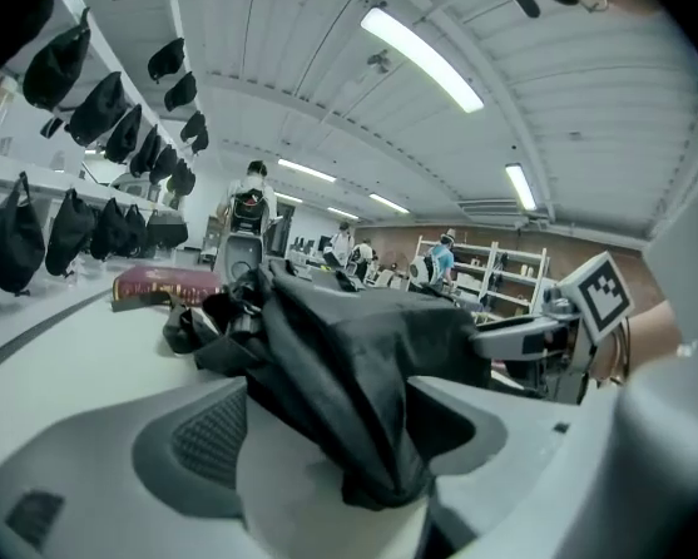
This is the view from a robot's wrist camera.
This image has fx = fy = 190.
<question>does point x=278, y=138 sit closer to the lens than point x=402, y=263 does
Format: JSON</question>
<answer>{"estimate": true}</answer>
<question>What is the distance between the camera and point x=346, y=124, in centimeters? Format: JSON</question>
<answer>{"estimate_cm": 230}</answer>
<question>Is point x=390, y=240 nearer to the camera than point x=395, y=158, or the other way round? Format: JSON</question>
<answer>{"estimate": "point x=395, y=158"}</answer>
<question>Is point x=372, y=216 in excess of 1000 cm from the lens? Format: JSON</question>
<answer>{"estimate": false}</answer>
